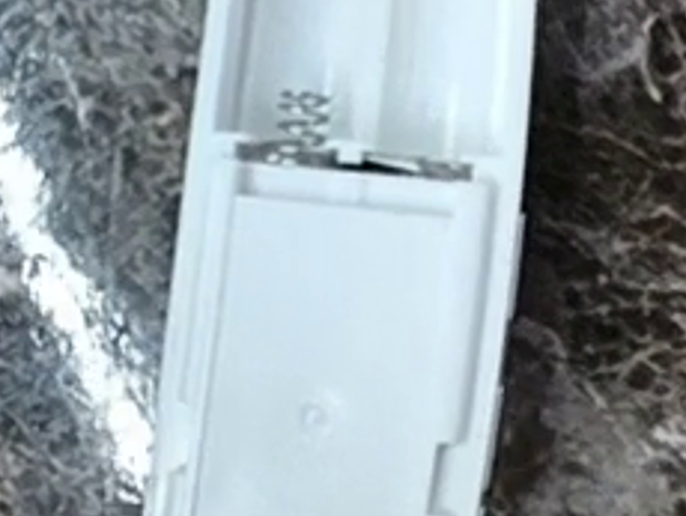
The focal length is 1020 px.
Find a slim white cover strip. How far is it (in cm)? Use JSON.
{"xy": [356, 141], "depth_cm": 9.1}
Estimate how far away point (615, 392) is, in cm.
9.6
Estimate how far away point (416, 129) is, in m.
0.09
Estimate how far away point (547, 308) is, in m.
0.10
